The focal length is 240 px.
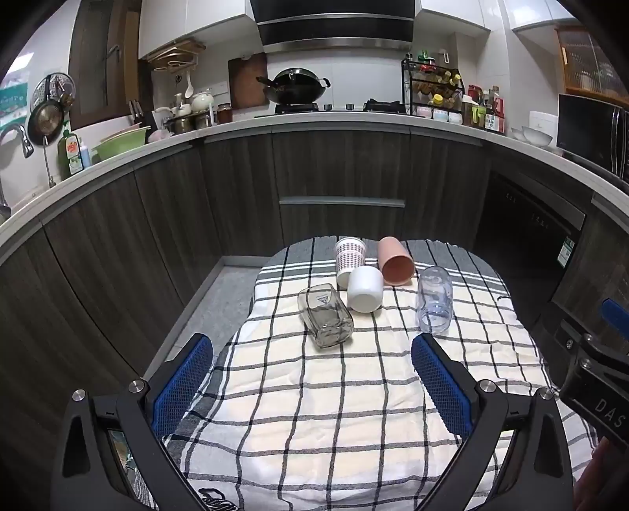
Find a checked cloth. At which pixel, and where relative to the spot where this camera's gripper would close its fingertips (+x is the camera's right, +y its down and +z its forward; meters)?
(334, 393), offset (0.033, 0.142, 0.171)

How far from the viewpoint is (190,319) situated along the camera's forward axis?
106.9cm

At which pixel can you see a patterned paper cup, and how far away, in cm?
(349, 256), 48.2 cm

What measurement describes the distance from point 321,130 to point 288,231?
0.522m

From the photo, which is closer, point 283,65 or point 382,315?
point 382,315

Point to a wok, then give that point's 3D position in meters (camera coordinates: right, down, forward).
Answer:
(295, 89), at (-0.076, -0.850, 0.932)

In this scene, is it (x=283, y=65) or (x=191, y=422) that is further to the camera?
(x=283, y=65)

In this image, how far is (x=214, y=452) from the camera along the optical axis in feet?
0.728

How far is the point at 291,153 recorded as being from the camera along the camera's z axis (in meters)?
0.974

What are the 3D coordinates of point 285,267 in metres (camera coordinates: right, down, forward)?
(-0.059, 0.004, 0.559)

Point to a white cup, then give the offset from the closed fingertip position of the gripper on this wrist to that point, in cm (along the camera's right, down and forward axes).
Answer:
(366, 289), offset (9.3, 0.5, 26.8)

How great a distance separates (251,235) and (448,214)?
3.330 ft

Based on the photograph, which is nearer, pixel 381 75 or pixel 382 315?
pixel 382 315

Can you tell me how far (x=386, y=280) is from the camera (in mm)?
484

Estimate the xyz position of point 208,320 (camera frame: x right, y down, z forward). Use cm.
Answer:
(-49.7, 26.3, 107.0)

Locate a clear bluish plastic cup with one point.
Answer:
(433,299)

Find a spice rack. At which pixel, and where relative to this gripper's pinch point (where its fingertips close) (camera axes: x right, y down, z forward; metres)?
(433, 90), offset (0.708, -1.052, 0.865)

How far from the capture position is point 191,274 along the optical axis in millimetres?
1059

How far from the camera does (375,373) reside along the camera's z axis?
1.067 feet

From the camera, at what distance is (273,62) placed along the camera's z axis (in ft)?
3.685

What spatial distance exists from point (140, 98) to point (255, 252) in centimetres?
135.1

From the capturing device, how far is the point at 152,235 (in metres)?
0.771

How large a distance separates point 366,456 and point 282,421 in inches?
4.66
